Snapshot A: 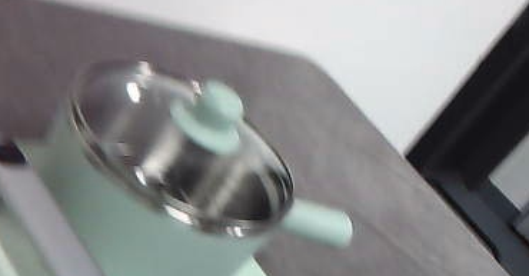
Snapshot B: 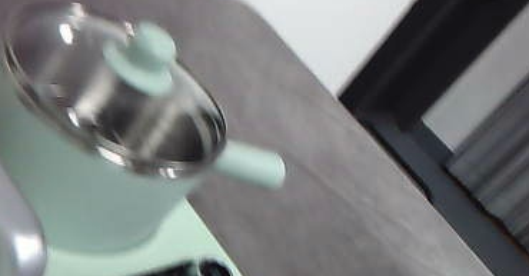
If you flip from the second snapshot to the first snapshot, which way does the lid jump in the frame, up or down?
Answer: Down
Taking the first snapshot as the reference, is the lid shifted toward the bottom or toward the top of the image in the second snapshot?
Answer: Toward the top
